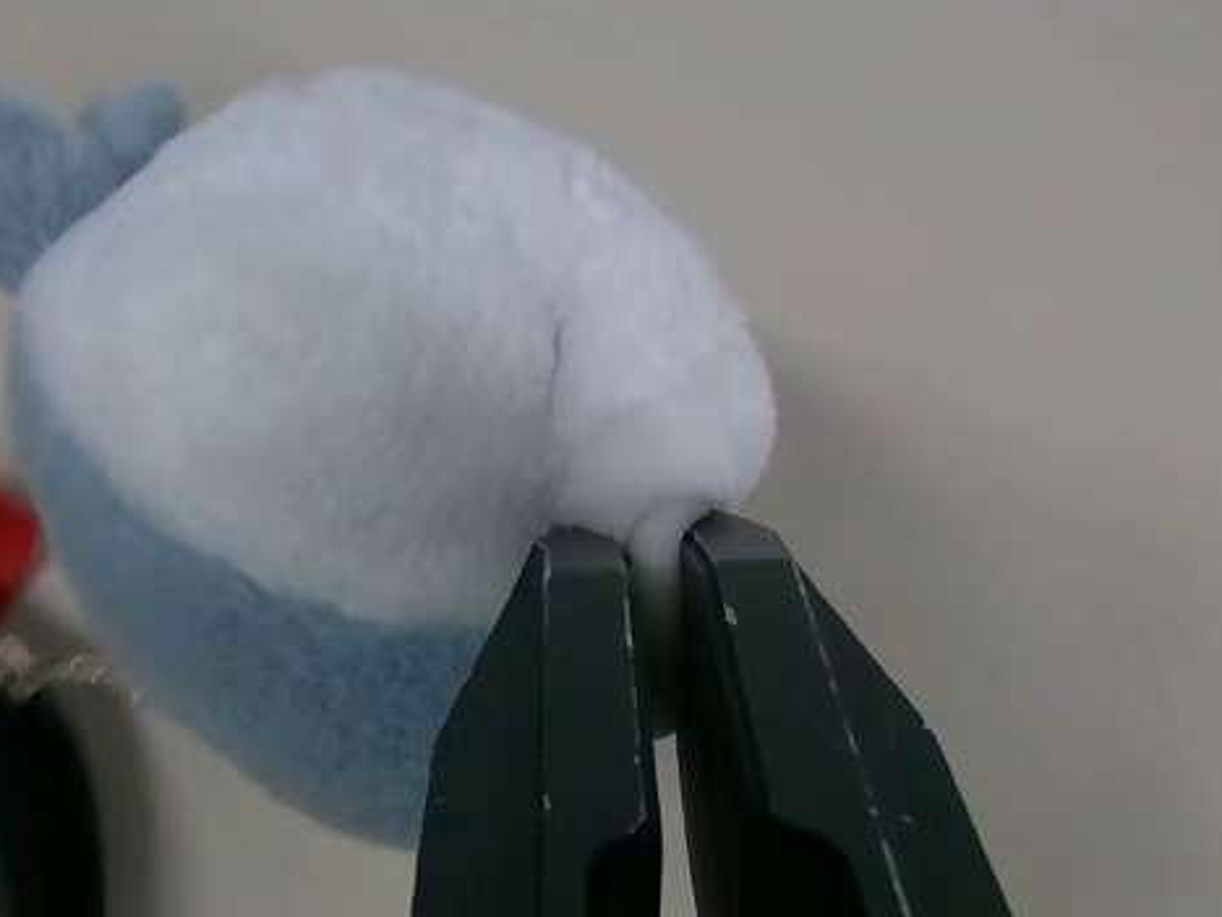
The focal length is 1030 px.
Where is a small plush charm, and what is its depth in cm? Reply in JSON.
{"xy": [353, 333], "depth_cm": 10.4}
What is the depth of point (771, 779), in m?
0.063
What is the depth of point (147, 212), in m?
0.117
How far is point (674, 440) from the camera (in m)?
0.097
